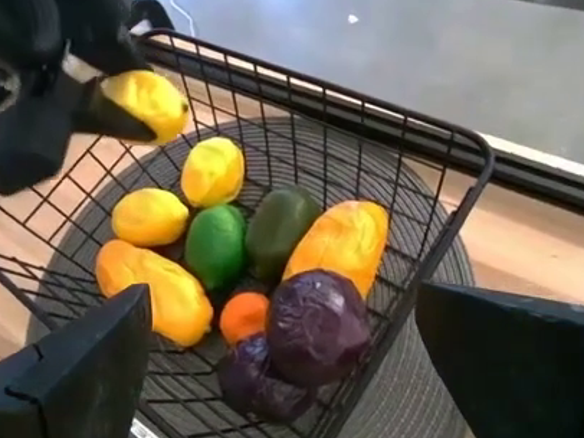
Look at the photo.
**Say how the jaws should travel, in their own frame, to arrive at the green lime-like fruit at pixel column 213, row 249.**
Left 35mm, down 91mm, forward 233mm.

